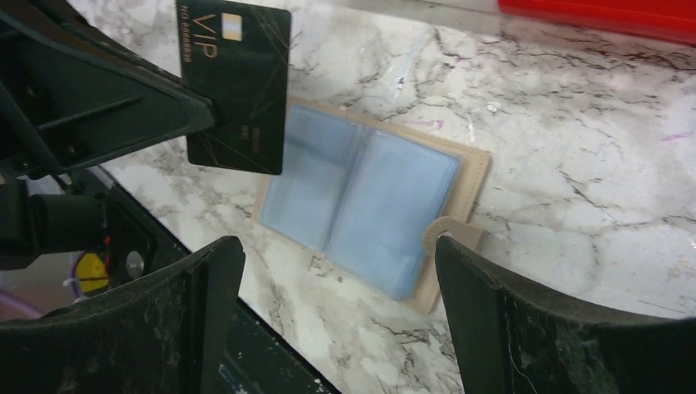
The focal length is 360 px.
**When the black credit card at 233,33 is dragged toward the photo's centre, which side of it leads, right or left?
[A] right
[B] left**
A

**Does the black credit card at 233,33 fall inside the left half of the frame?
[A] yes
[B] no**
A

